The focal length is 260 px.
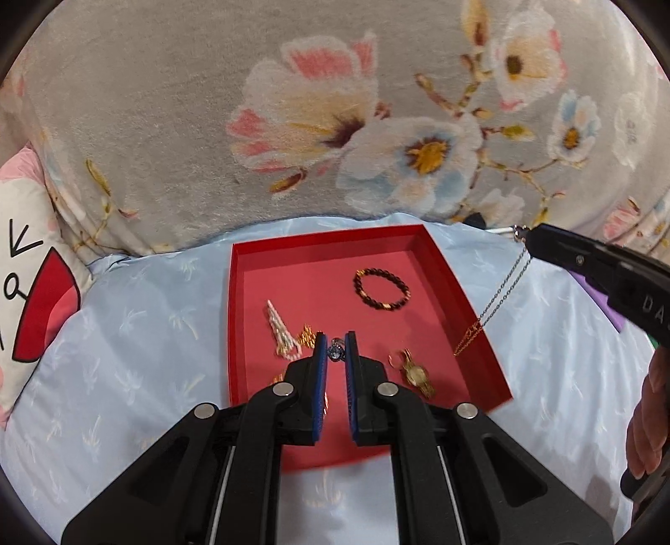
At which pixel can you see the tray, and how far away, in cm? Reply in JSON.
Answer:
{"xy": [461, 294], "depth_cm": 25.6}

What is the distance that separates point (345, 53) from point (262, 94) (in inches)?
3.96

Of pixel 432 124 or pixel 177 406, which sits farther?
pixel 432 124

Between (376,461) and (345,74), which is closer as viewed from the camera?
(376,461)

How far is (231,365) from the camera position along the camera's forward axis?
0.195m

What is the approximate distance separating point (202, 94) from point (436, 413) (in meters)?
0.329

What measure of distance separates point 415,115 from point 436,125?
35mm

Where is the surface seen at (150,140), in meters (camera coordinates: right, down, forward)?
(-0.229, -0.163, 0.226)

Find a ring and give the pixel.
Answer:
(336, 351)

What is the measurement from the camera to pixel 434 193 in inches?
15.03

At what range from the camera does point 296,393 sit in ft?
0.253

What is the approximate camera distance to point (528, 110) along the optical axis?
0.806 ft

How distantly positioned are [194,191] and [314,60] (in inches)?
9.05

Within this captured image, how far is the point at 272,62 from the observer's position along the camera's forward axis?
196 millimetres

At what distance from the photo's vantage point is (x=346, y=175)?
0.339m

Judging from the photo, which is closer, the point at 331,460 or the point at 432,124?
the point at 331,460

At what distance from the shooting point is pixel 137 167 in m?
0.247

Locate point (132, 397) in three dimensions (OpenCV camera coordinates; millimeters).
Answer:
(-221, 137, 190)

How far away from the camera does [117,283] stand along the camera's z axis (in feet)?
0.953
